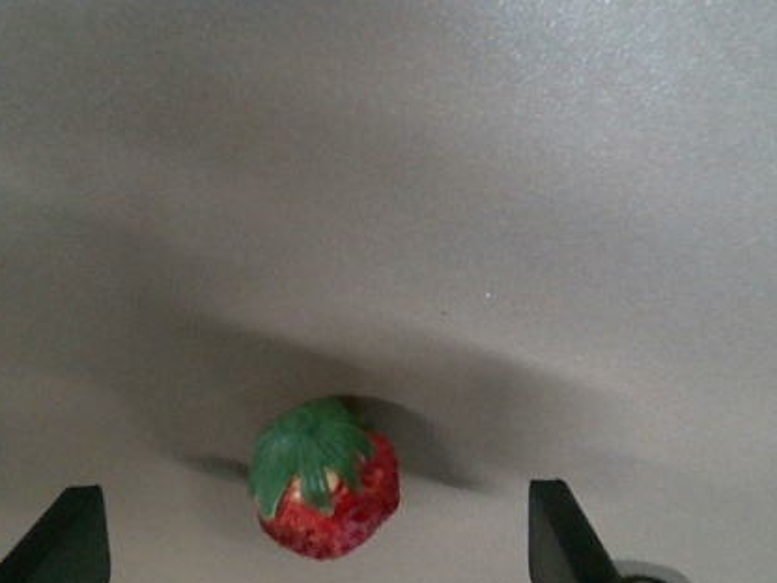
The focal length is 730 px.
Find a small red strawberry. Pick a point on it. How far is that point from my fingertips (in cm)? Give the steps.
Where the fingertips would meet: pixel (321, 529), depth ≈ 16.4 cm
Small red strawberry: pixel (324, 469), depth ≈ 14.4 cm
Forward = object depth − fingertip depth = 14.4 − 16.4 = -2.0 cm
Right of the fingertips ≈ 0.2 cm
Down from the fingertips ≈ -1.9 cm
Total distance = √(forward² + right² + down²) = √((-2.0)² + 0.2² + (-1.9)²) = 2.8 cm
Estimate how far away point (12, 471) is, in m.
0.165
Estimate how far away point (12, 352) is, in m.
0.156
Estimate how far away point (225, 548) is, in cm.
17.1
